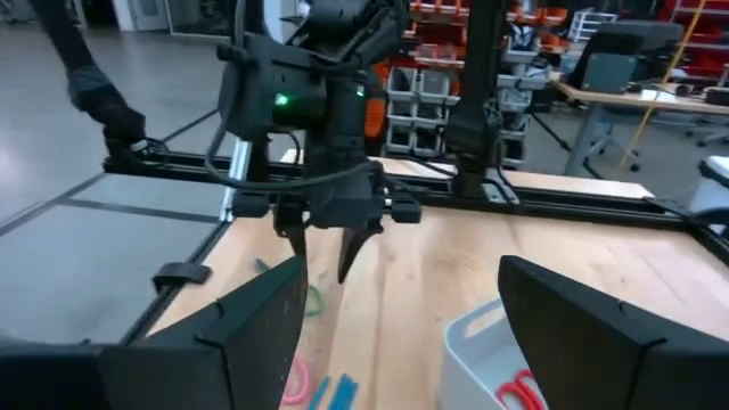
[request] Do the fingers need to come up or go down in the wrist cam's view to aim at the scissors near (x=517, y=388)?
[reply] Down
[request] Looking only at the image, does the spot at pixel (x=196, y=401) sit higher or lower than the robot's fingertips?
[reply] Lower
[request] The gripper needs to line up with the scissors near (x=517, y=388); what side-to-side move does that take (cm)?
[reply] 12.3 cm to the right
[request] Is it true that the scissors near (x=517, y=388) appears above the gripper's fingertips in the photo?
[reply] No
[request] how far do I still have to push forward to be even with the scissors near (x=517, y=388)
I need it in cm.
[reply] Roughly 15.3 cm
